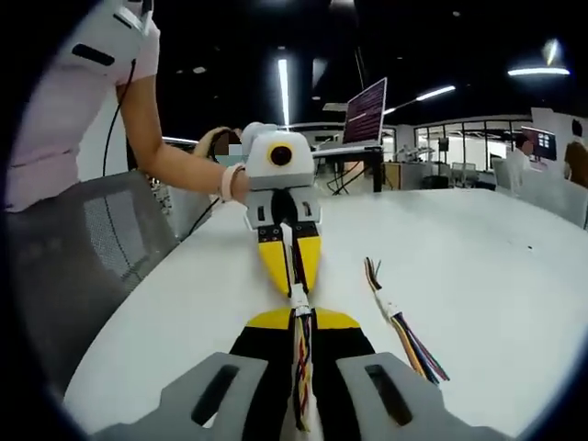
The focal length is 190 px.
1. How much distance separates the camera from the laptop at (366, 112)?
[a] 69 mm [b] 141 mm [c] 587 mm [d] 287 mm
[c]
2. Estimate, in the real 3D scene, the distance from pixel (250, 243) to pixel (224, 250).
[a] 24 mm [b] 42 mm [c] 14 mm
[b]
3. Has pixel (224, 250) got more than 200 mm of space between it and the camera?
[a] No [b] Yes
[b]
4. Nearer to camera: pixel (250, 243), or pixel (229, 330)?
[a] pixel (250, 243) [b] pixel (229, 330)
[b]
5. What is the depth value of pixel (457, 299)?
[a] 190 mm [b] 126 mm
[b]
